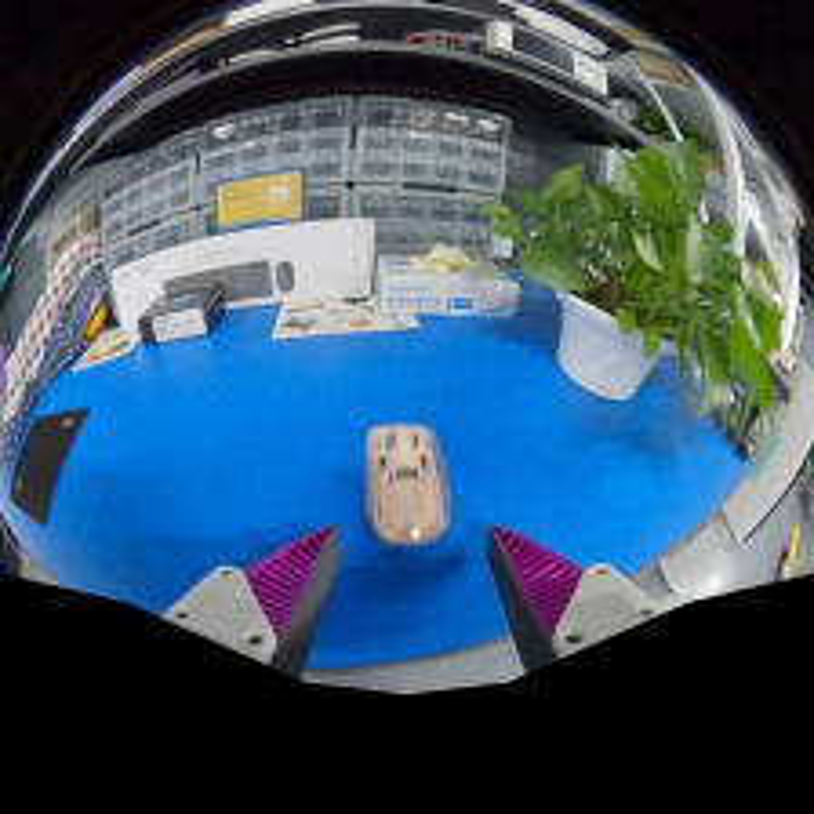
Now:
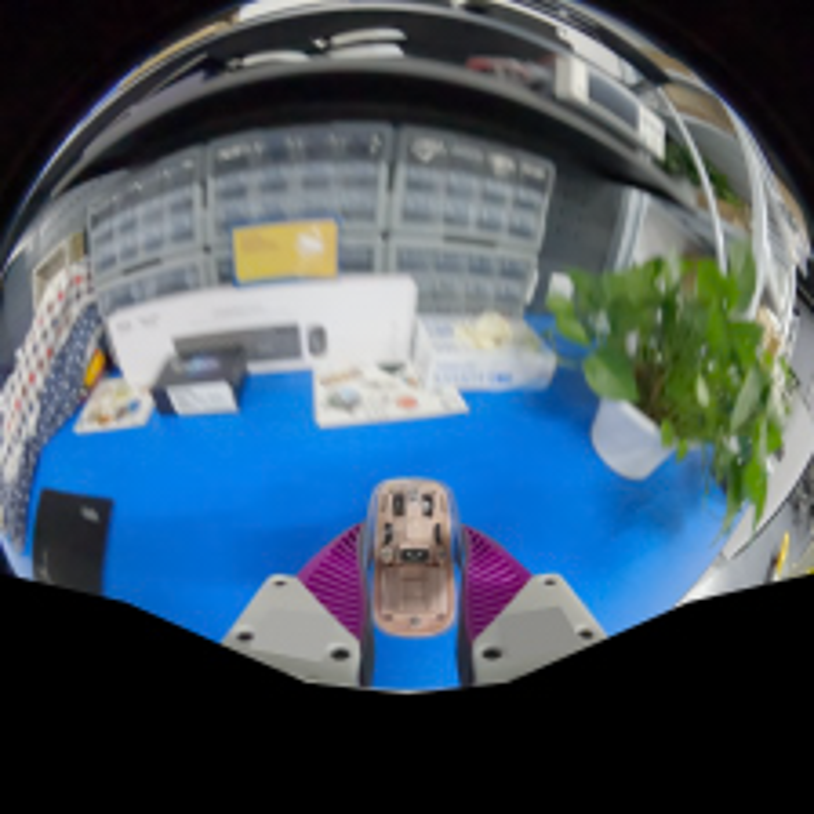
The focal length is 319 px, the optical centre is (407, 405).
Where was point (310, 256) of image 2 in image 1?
[279, 201]
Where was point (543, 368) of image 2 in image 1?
[505, 296]
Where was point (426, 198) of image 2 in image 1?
[386, 152]
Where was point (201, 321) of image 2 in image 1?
[188, 264]
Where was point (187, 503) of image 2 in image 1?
[146, 400]
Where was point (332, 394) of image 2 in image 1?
[292, 318]
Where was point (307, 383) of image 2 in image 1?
[274, 313]
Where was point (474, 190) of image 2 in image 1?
[431, 144]
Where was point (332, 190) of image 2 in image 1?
[302, 152]
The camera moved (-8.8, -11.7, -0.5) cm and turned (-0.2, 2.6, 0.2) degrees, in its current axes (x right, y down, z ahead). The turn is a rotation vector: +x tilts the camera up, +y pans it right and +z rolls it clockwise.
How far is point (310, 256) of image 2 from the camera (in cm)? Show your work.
Same point in image 1: (279, 201)
Lens distortion: too large to triangulate
Depth: about 38.1 cm
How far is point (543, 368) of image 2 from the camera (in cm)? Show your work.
Same point in image 1: (505, 296)
Lens distortion: too large to triangulate
Depth: about 48.9 cm
